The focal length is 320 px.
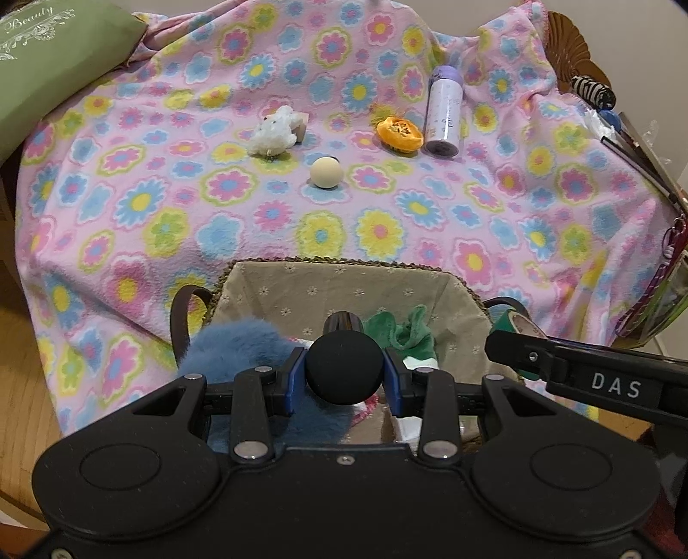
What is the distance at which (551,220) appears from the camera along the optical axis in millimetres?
390

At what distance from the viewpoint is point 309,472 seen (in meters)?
0.054

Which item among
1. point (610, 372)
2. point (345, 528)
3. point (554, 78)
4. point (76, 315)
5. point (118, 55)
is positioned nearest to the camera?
point (345, 528)

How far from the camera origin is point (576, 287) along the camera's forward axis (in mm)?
327

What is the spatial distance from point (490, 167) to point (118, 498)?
2.005ft

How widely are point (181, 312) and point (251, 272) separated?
106mm

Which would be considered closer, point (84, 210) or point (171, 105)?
point (84, 210)

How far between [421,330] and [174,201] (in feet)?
0.936

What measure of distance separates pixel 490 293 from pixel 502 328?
0.163 m

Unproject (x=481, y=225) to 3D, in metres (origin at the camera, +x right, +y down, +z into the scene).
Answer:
(0.175, -0.072, 0.390)

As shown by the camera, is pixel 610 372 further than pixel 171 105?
No

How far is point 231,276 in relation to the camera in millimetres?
263

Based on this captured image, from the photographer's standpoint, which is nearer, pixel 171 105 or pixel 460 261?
pixel 460 261

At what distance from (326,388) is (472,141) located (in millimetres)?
570

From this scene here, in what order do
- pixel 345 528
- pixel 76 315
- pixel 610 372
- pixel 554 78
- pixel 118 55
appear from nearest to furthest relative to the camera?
1. pixel 345 528
2. pixel 610 372
3. pixel 76 315
4. pixel 118 55
5. pixel 554 78

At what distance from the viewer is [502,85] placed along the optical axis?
48.0cm

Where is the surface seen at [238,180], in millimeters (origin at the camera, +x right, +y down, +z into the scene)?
(-130, -120, 354)

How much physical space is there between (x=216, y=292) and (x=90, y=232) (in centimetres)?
18.5

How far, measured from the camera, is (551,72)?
17.14 inches

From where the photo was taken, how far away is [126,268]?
0.838 ft

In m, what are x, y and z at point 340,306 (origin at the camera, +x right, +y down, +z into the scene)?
(-0.007, 0.025, 0.316)

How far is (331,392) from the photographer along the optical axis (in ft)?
0.412

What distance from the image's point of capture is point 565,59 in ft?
1.604
